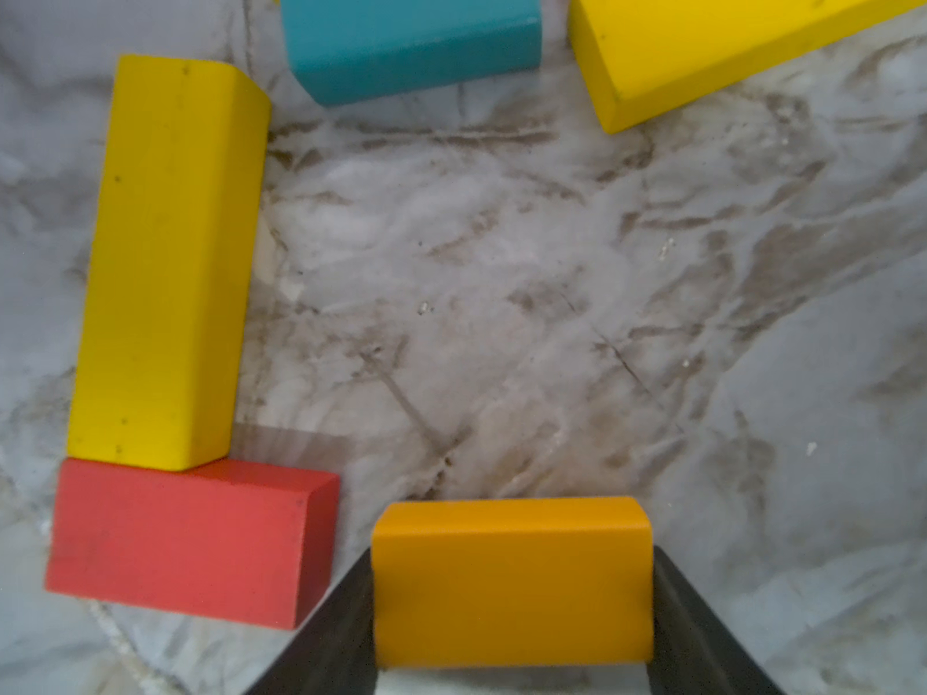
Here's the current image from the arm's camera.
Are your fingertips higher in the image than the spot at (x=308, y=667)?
Yes.
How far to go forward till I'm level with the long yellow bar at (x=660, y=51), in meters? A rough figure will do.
Approximately 0.04 meters.
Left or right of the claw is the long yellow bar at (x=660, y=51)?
The long yellow bar at (x=660, y=51)? right.
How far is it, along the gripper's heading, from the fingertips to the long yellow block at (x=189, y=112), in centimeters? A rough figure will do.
4 centimeters from the fingertips.
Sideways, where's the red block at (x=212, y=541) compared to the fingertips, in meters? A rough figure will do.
0.07 meters to the left, approximately.
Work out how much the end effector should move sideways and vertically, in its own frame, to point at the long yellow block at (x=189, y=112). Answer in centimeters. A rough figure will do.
The gripper should go 8 centimeters to the left and 9 centimeters up.
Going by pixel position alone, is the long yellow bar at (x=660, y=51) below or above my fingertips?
The long yellow bar at (x=660, y=51) appears above the fingertips in the 2D image.
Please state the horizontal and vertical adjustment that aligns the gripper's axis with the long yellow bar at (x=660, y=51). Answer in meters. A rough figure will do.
Aligning the claw with the long yellow bar at (x=660, y=51) in the gripper frame takes 0.03 meters to the right and 0.10 meters up.
